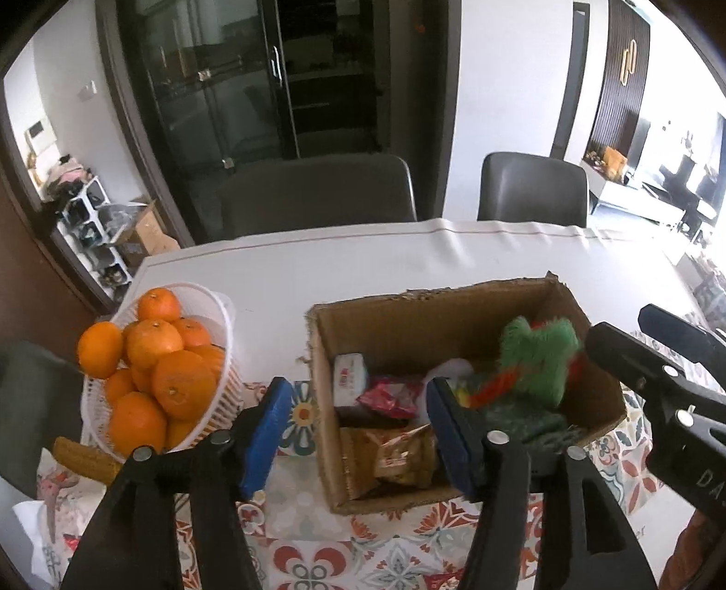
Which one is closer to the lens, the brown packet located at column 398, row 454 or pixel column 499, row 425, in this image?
pixel column 499, row 425

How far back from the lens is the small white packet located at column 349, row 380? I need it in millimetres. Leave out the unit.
241

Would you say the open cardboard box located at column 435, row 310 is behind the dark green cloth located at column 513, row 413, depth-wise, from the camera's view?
Yep

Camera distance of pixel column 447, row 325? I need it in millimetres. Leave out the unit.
247

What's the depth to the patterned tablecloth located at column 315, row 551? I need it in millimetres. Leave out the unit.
199

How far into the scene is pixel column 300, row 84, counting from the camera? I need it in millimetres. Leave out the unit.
2246

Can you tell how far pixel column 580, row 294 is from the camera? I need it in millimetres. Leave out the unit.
400

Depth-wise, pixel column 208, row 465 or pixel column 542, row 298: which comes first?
pixel column 208, row 465

